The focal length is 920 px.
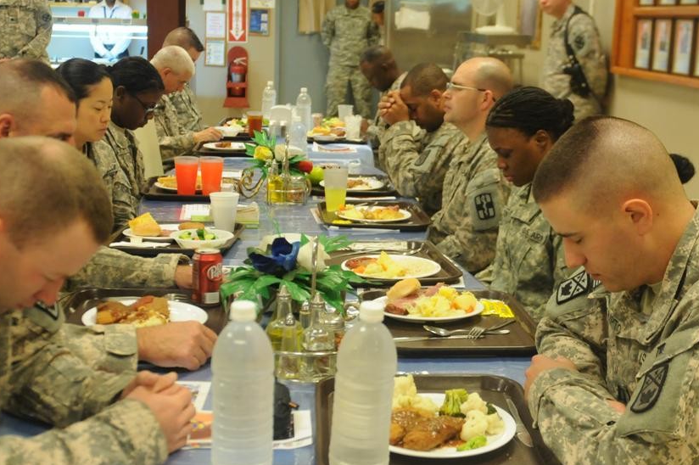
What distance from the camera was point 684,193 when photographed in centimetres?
153

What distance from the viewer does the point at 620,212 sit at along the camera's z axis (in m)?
1.46

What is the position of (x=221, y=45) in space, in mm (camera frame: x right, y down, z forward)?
(-1465, -2145, 10561)

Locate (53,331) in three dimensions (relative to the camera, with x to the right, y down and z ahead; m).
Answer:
(-0.51, 0.17, 1.57)

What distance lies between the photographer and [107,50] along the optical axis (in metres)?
9.94

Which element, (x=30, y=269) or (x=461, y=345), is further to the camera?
(x=461, y=345)

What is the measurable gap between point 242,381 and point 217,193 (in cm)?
162

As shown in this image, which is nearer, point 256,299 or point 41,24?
point 256,299

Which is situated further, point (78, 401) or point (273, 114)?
point (273, 114)

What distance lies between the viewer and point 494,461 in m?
1.41

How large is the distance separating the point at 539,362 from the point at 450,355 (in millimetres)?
262

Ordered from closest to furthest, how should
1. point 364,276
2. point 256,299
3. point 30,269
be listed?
1. point 30,269
2. point 256,299
3. point 364,276

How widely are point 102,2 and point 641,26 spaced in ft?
21.0

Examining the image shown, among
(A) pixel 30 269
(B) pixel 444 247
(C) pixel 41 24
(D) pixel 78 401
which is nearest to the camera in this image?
(A) pixel 30 269

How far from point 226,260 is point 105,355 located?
3.38ft

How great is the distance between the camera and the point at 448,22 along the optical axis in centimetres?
849

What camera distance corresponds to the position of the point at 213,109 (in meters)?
10.8

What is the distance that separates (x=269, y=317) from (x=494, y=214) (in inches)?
51.1

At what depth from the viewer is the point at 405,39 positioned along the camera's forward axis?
837 cm

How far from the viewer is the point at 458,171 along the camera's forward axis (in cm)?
354

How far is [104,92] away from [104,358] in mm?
1586

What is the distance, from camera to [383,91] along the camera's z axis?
652 cm

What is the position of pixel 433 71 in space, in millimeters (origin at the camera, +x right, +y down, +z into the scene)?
(405, -771, 4417)
